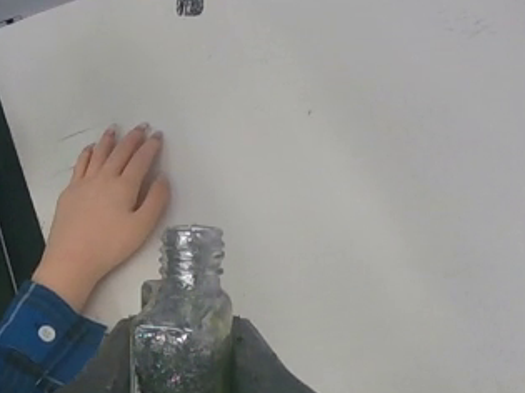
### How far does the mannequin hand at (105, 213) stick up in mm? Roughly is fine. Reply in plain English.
I'd say 45 mm.

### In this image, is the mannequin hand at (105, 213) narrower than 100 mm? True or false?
true

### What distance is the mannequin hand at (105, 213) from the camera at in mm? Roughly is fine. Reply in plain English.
528 mm or so.

